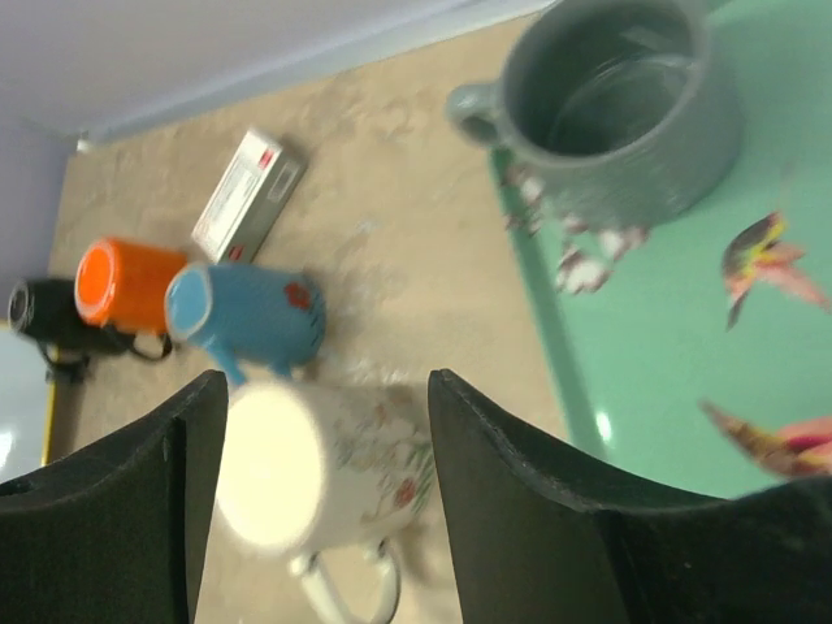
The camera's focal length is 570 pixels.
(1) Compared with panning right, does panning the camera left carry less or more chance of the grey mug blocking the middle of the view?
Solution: less
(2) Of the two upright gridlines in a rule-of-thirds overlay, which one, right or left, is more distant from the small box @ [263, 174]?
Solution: right
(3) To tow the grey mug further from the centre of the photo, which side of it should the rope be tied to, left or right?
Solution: right
